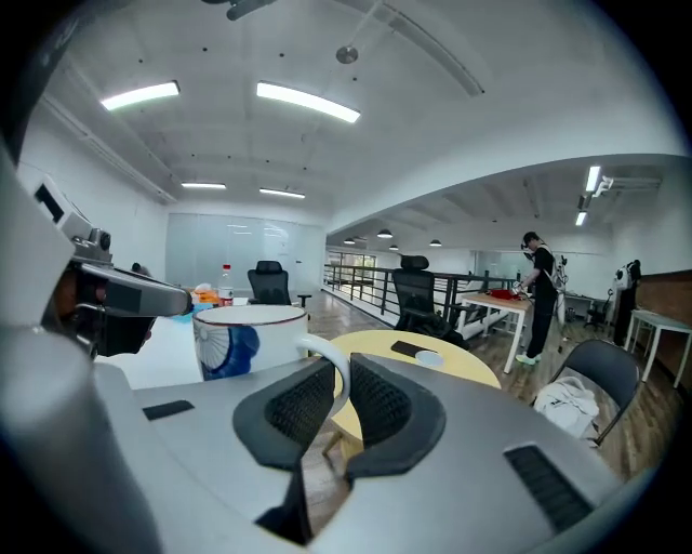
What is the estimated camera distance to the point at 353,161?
3.77 metres

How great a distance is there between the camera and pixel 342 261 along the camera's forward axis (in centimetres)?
602.9

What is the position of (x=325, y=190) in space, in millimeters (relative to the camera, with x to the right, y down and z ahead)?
(-640, -2985, 5486)

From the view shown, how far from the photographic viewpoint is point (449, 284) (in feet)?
6.17

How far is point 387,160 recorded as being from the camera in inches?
113.33

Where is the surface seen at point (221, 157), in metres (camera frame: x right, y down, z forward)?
(-3.346, -3.185, 3.265)

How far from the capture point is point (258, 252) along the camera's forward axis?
490.6 cm

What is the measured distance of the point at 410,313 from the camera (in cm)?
109.6

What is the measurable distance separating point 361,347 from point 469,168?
7.789 ft

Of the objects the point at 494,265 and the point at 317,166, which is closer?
the point at 317,166

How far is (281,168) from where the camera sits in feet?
13.40

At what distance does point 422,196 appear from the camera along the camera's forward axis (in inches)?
89.08

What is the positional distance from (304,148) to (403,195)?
2679mm

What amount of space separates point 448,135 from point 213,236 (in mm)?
6159

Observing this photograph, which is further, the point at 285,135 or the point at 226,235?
the point at 226,235

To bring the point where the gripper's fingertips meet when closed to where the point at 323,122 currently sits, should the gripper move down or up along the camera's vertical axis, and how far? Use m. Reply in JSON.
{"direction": "up", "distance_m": 2.985}

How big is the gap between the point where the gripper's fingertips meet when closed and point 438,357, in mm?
398

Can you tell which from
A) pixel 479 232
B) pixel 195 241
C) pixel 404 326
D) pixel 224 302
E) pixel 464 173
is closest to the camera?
pixel 224 302

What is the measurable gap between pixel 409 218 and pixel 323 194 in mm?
3198

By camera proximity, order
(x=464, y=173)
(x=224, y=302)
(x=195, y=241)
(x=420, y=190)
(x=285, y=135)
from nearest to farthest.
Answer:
(x=224, y=302)
(x=464, y=173)
(x=420, y=190)
(x=285, y=135)
(x=195, y=241)

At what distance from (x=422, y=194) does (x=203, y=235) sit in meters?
5.86

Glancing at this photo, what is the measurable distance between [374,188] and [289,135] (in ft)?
7.32

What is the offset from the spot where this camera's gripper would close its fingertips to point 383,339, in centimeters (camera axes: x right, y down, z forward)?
(17.8, 22.9, 56.4)

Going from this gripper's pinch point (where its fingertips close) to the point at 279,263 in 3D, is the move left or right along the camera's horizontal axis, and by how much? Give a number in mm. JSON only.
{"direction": "left", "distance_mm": 838}

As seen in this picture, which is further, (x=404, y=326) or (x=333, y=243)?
(x=333, y=243)

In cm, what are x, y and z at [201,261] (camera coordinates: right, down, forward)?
(-438.6, -39.7, 411.2)

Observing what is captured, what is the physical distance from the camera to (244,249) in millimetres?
4703
